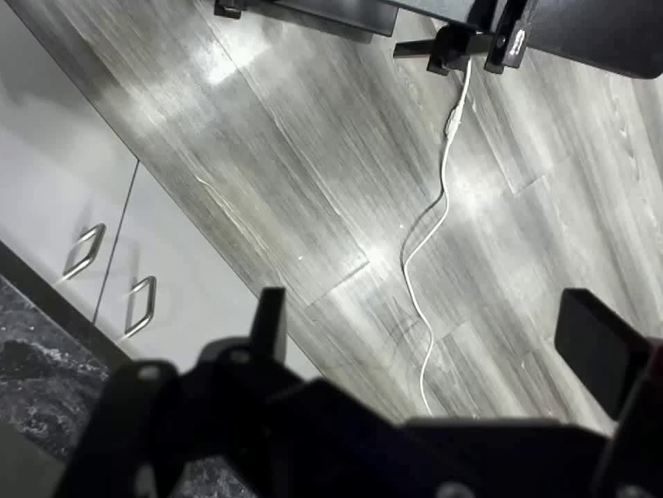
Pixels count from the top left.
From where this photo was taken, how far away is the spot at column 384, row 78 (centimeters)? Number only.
126.2

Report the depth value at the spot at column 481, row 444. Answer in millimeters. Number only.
91

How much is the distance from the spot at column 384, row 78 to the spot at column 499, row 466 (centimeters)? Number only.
126.7

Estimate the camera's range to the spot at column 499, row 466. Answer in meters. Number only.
0.086

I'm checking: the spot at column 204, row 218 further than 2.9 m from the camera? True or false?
false

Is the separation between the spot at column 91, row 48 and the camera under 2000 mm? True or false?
true

